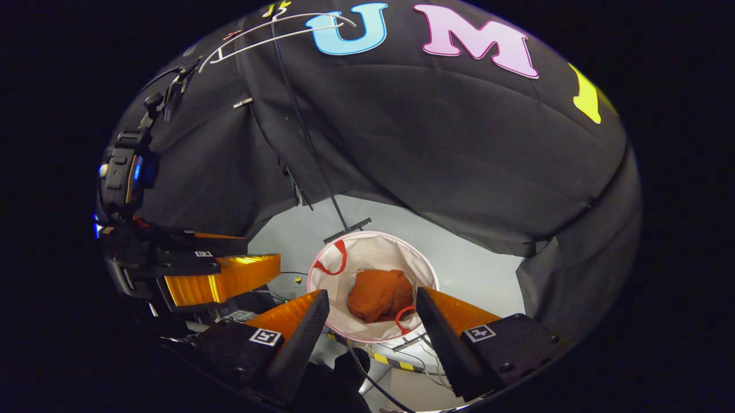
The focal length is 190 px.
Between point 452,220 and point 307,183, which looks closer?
point 452,220

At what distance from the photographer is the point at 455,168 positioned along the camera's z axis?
666mm

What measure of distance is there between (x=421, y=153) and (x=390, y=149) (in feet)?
0.447

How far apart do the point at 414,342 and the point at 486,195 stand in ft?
2.585

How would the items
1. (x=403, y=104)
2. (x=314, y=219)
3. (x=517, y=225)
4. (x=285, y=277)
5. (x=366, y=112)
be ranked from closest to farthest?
(x=403, y=104), (x=366, y=112), (x=517, y=225), (x=285, y=277), (x=314, y=219)

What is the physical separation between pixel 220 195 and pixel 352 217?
88.5 centimetres

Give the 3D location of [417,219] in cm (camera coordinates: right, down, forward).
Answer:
(31.3, 5.7, 113.9)

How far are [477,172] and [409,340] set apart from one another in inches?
32.83

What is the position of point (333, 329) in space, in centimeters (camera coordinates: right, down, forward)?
(-9.4, 36.2, 39.3)

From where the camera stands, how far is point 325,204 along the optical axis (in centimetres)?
125.1

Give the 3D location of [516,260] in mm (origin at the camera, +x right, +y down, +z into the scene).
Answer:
(966, 360, 867)

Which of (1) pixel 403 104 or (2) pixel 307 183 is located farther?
(2) pixel 307 183

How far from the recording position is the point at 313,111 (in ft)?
2.284

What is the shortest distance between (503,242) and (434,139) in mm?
857

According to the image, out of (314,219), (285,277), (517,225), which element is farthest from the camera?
(314,219)

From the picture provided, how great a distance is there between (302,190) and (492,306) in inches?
58.99

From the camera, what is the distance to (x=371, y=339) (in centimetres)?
36.0

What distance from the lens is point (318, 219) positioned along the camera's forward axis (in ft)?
3.867

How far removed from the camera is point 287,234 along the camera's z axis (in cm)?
113.0

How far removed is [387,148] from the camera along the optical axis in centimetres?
73.9

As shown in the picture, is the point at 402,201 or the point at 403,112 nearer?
the point at 403,112

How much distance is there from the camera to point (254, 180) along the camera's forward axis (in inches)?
38.89

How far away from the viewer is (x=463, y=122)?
18.82 inches
